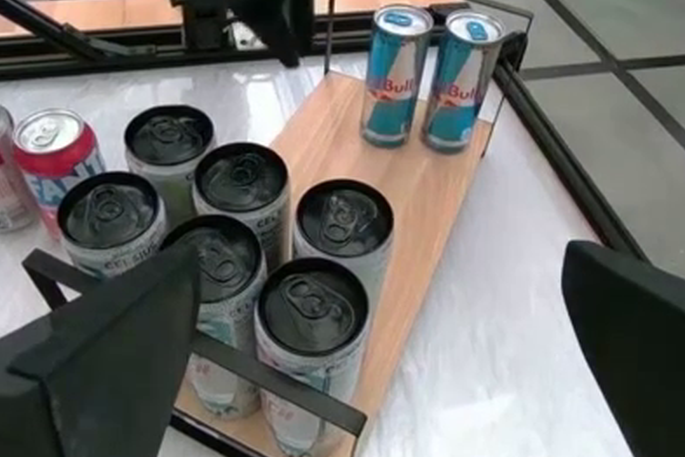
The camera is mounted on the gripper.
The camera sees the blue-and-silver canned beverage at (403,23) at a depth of 50.4 cm.
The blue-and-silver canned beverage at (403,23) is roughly 4.7 cm across.
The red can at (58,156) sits 43.9 cm from the camera.
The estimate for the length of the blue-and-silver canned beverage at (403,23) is 13.9 cm.
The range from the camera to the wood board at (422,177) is 55.4 cm.
